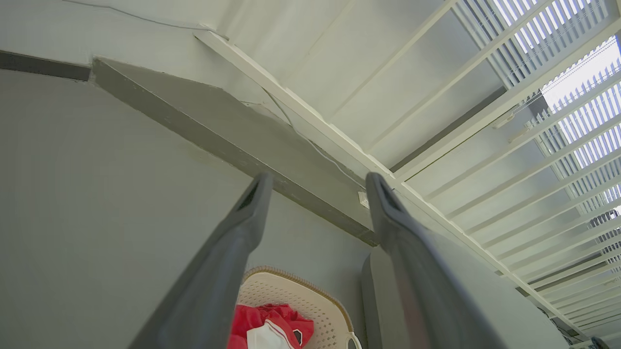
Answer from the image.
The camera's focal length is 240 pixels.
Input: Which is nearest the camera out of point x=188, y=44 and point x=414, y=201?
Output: point x=188, y=44
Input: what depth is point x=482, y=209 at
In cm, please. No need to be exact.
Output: 103 centimeters
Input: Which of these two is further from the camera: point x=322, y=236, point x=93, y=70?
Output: point x=322, y=236
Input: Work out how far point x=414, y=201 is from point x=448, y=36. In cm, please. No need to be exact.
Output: 61 centimeters
